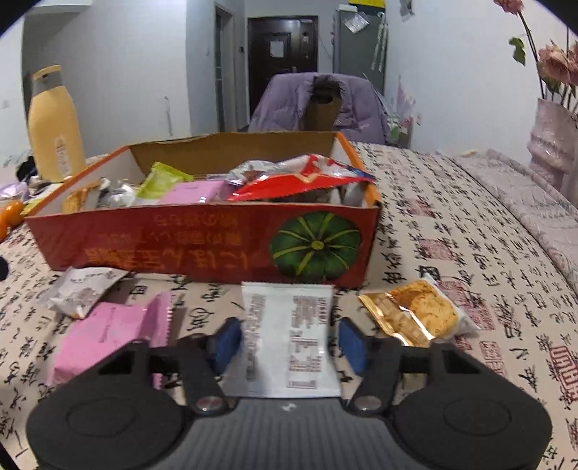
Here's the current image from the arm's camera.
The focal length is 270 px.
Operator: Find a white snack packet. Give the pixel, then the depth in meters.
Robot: [289, 332], 0.14 meters
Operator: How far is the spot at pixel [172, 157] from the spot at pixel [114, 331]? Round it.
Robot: 0.30 meters
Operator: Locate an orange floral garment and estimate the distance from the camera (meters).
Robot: No orange floral garment in view, so I can't say.
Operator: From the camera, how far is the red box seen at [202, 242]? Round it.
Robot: 0.17 meters
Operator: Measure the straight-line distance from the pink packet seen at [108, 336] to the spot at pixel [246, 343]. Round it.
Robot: 0.09 meters
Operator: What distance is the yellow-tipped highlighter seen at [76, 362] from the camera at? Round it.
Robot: There isn't a yellow-tipped highlighter in this view.
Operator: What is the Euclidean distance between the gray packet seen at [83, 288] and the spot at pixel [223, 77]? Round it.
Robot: 3.88 meters
